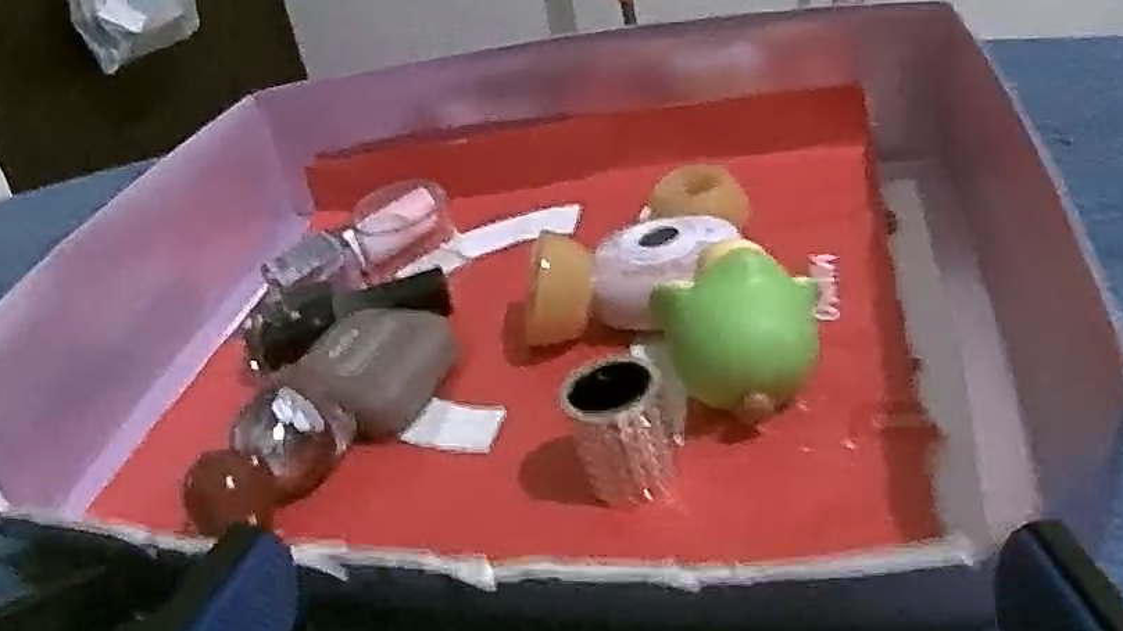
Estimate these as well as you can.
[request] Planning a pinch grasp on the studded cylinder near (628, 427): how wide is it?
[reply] I'd estimate 2.4 cm.
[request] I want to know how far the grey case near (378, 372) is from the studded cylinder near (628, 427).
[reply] Close to 9.1 cm.
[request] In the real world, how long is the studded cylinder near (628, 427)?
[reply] Approximately 3.8 cm.
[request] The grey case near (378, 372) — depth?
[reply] The camera is 24.8 cm from the grey case near (378, 372).
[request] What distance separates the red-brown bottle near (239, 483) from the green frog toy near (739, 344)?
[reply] Close to 13.8 cm.
